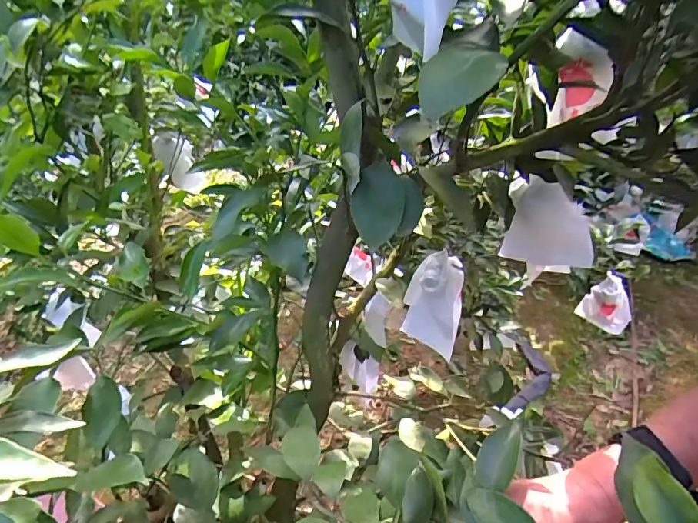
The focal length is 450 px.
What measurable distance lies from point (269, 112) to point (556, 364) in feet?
4.808

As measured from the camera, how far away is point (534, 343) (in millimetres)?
1665

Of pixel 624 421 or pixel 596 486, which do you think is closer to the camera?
pixel 596 486

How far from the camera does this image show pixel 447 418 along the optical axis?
53.9cm

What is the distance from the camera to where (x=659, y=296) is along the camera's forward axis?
5.834 ft

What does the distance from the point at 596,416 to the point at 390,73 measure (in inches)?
54.80

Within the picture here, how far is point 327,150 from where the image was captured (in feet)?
1.680

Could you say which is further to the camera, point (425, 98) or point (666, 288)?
point (666, 288)

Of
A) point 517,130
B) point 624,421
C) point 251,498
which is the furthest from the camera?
point 624,421

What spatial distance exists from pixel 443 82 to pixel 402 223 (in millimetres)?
156

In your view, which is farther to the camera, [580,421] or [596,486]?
[580,421]

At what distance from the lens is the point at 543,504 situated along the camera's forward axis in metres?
0.345

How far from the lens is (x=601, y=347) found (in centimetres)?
164.6

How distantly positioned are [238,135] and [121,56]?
15.1cm

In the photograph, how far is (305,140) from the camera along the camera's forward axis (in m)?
0.529

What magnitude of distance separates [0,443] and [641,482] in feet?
1.173

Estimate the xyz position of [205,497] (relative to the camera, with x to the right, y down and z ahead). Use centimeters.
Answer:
(-16.1, 26.4, 50.4)

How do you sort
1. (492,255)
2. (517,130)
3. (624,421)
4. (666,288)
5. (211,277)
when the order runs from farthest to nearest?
(666,288)
(624,421)
(492,255)
(211,277)
(517,130)

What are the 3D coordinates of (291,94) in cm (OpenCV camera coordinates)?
(-6.5, -18.7, 50.5)

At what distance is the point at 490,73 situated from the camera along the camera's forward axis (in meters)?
0.239

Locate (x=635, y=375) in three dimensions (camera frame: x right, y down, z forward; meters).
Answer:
(0.972, 0.388, 1.527)

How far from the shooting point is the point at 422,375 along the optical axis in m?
0.557

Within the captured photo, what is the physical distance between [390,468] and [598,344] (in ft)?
5.182
